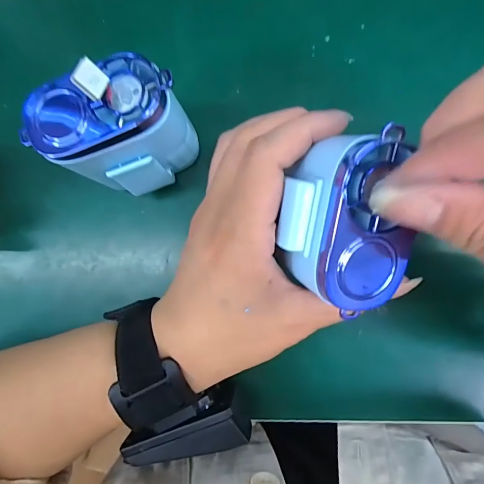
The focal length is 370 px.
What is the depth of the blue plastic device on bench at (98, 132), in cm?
19.9
